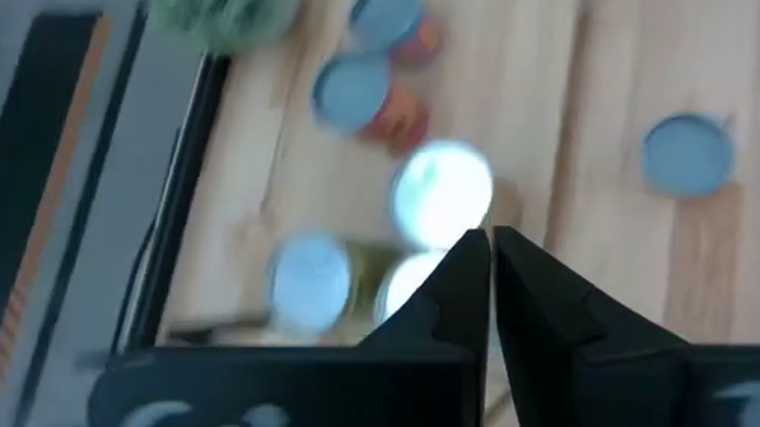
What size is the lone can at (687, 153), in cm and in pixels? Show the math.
Actual size ≈ 6.5 cm
Opposite edges: (687, 112), (687, 197)
Size in the image = 197 − 112 = 85 px
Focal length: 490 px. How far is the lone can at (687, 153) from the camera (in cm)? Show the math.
Depth = focal length × actual size ÷ size in the image = 490 × 6.5 ÷ 85 = 37.5 cm
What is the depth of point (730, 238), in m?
0.371
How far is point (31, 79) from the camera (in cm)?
216.0
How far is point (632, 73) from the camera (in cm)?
42.4
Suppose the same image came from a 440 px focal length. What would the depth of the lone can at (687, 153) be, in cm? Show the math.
Depth = focal length × actual size ÷ size in the image = 440 × 6.5 ÷ 85 = 33.6 cm
